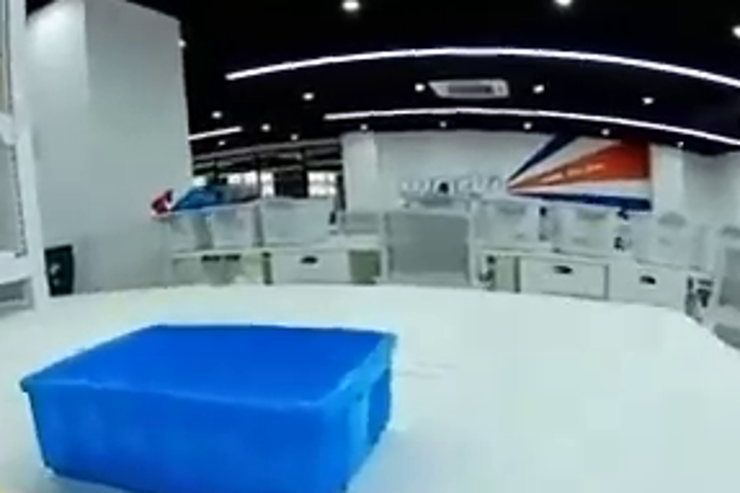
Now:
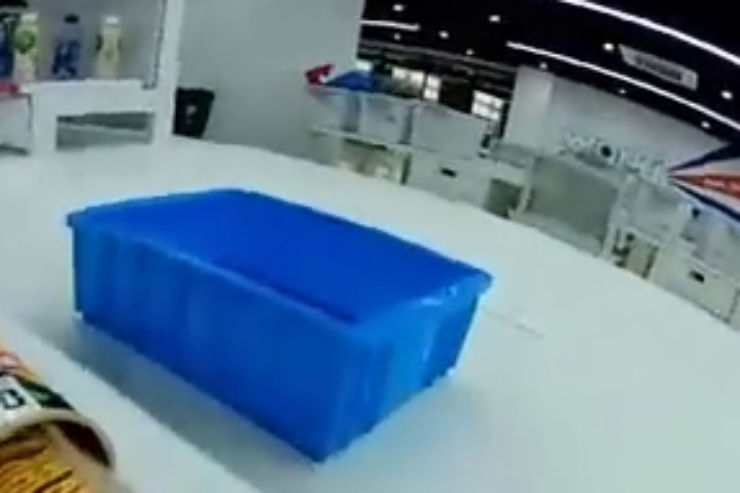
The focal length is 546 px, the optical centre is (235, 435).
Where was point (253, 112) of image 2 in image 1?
[113, 255]
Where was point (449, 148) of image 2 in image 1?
[302, 236]
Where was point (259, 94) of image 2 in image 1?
[113, 236]
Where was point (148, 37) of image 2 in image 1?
[8, 204]
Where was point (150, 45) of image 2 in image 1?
[12, 211]
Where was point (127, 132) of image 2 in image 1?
[10, 303]
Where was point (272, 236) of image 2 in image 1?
[194, 359]
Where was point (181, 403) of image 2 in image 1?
out of view
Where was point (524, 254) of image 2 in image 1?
[409, 308]
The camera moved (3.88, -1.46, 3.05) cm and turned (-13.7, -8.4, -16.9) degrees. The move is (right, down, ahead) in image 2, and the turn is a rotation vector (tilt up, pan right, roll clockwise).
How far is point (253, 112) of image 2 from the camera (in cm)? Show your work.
In image 1: (113, 255)
Lens distortion: too large to triangulate
Depth ≈ 254.4 cm
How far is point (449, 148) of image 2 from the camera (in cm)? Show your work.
In image 1: (302, 236)
Lens distortion: too large to triangulate
Depth ≈ 217.5 cm
